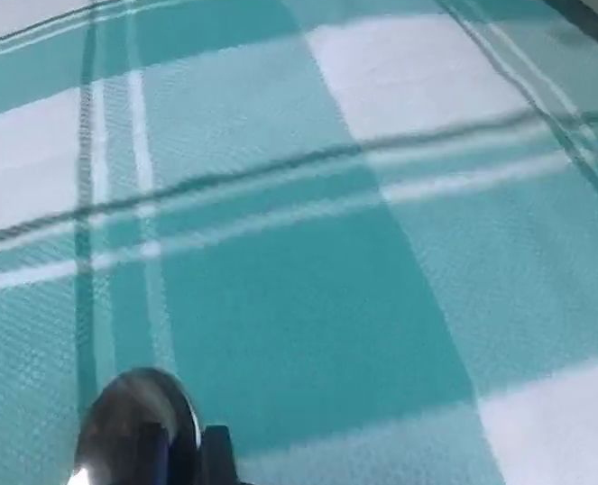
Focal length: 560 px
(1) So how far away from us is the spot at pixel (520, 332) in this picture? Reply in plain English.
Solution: The spot at pixel (520, 332) is at a depth of 14.4 centimetres.
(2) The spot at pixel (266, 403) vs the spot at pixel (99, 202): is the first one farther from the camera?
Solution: No
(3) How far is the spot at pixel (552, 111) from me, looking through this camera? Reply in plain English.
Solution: From the viewpoint of this photo, the spot at pixel (552, 111) is 20.5 centimetres away.
